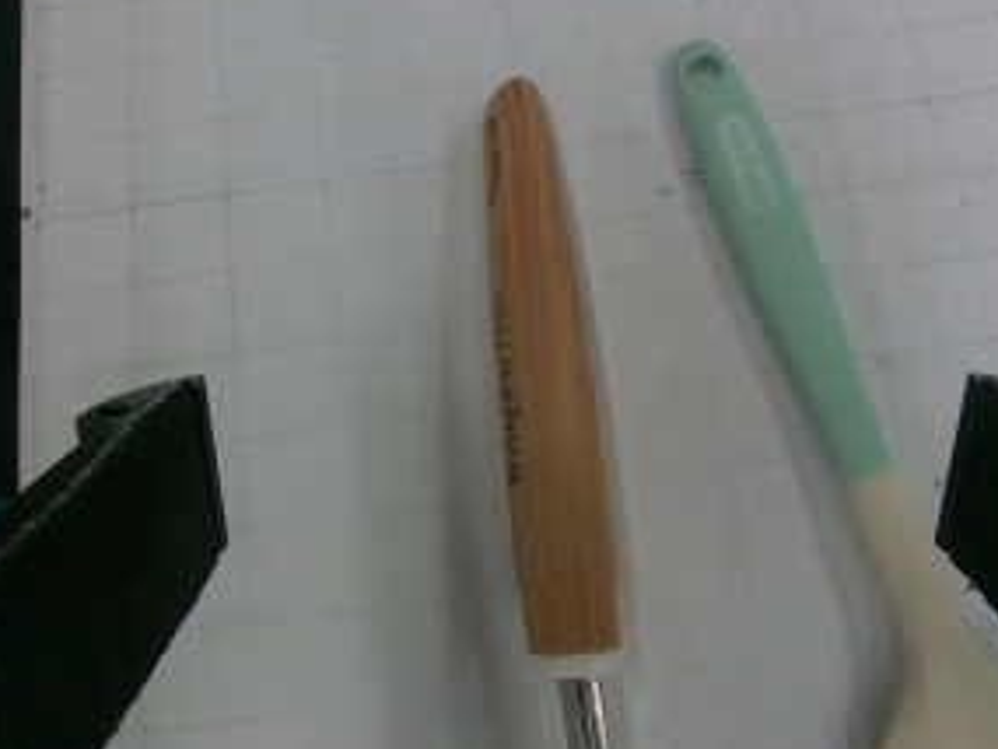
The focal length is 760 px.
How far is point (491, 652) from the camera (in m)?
0.16
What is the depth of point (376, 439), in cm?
16.7
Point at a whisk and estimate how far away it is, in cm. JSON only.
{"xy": [551, 428], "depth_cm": 14.5}
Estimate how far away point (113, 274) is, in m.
0.18
